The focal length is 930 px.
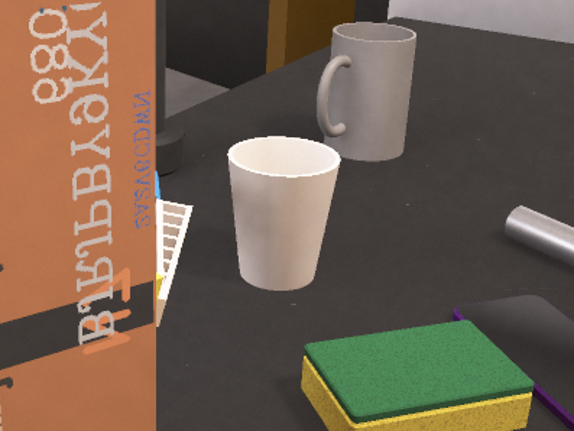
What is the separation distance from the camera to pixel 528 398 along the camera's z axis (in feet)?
1.641

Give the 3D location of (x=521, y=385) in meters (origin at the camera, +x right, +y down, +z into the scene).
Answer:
(0.123, 0.089, 0.495)

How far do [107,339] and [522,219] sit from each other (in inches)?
19.33

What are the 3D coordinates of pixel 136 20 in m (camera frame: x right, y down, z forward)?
(-0.041, -0.053, 0.249)

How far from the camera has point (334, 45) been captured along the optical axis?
33.58 inches

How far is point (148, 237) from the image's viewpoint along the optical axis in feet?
0.910

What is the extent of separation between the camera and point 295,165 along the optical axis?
65.8 centimetres

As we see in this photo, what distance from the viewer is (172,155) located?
2.641 feet

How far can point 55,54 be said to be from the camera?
0.779 feet

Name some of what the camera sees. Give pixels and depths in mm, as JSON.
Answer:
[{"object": "sponge", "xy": [414, 388], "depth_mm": 486}, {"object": "mug", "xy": [366, 90], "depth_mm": 844}]

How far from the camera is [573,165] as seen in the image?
0.890 m

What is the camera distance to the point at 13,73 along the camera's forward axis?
0.232m
